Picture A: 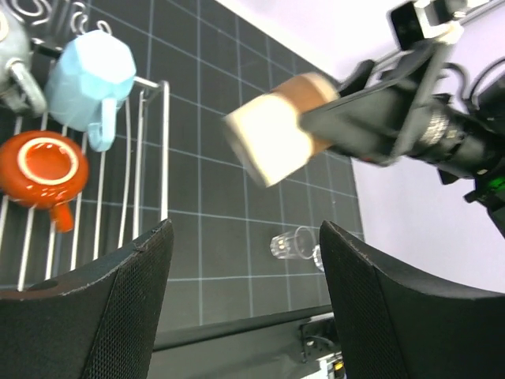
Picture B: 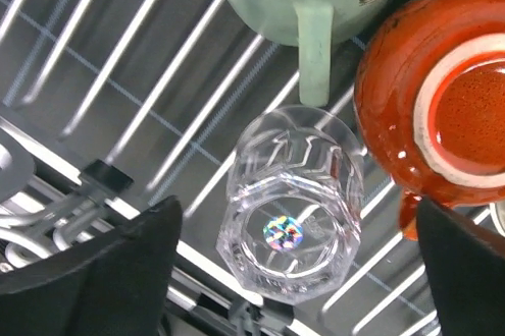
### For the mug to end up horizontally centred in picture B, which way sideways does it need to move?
Left

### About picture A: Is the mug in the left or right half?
Left

